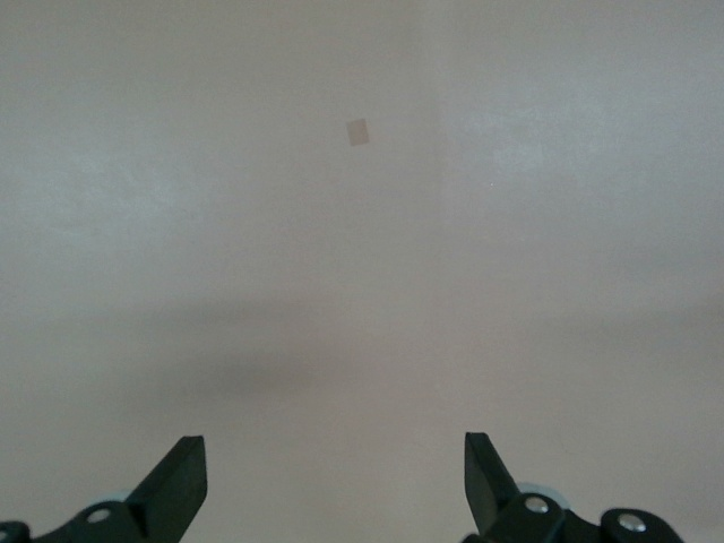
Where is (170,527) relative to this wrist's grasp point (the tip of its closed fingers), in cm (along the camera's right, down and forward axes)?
(-4.6, 1.0, -4.0)

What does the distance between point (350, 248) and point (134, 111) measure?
320 millimetres

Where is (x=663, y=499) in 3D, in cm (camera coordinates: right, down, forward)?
(41.1, 30.8, 59.9)

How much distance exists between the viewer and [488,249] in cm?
55.8

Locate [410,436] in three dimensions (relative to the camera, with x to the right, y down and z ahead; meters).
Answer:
(0.061, 0.217, 0.596)

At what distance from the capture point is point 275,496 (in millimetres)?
613

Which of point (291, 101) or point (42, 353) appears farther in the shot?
point (42, 353)

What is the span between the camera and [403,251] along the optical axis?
56.1cm

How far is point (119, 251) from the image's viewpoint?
57.0 cm

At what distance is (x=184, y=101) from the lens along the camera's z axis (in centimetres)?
54.2

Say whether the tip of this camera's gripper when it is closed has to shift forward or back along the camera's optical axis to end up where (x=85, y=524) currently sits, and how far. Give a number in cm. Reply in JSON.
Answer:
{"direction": "back", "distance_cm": 6.4}

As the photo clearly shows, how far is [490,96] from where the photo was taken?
1.747ft

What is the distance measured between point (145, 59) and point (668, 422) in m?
0.823

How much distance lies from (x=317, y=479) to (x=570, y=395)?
36.4 centimetres

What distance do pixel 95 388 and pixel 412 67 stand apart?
1.951 ft

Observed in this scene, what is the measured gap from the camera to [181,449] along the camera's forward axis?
138 millimetres

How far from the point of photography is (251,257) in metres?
0.567

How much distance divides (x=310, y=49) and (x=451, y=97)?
0.182m

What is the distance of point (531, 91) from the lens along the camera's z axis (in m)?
0.530

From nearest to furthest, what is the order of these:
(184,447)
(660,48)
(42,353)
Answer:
(184,447) → (660,48) → (42,353)

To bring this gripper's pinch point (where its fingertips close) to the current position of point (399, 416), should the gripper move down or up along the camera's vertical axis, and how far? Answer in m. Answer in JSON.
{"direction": "down", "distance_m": 0.128}

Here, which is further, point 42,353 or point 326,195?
point 42,353

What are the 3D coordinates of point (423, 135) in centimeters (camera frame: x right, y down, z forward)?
(7.2, -17.4, 54.1)

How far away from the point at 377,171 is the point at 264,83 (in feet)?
0.577

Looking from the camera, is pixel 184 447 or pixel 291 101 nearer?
pixel 184 447

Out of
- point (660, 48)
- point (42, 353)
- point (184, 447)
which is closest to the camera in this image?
point (184, 447)

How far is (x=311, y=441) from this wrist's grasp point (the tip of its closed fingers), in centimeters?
47.0
